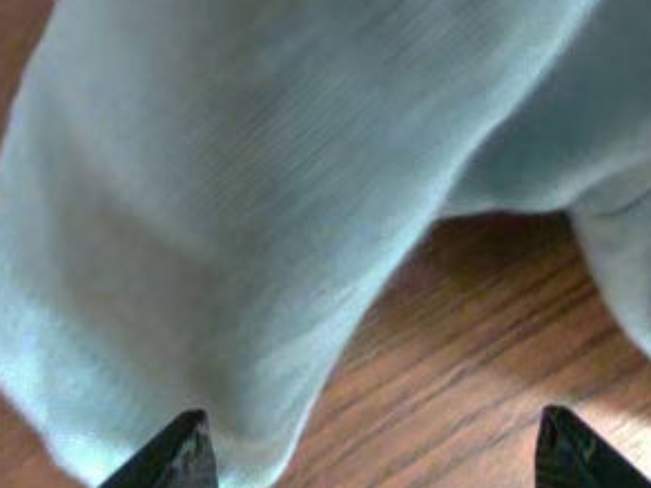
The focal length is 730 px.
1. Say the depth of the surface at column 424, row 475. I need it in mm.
160mm
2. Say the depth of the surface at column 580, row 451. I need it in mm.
78mm
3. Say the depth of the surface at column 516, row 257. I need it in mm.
176mm
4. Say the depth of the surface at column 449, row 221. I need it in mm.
175mm
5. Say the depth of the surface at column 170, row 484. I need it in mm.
78mm
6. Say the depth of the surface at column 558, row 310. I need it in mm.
176mm
